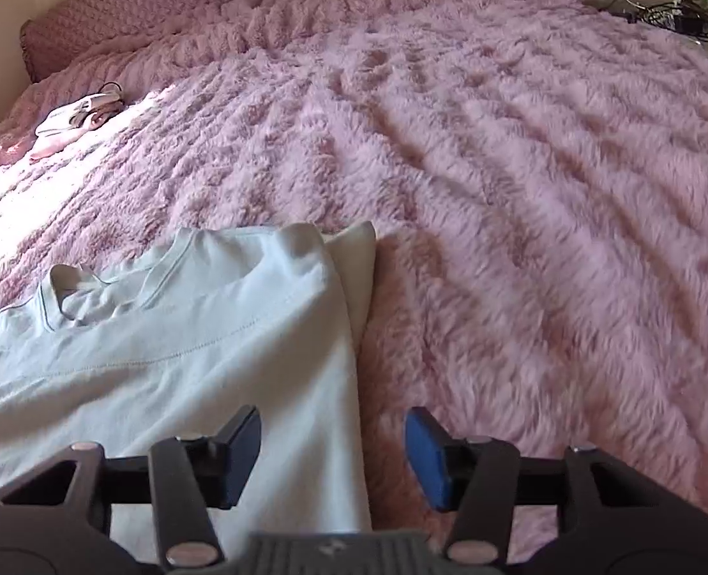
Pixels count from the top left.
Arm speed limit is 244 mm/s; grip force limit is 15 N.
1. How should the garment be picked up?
pinch an edge gently and lift slowly
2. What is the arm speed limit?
244 mm/s
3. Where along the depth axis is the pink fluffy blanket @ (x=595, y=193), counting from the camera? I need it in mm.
About 300 millimetres.
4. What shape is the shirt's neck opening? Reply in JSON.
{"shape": "round"}
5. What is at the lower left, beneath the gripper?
a pale, light-coloured shirt
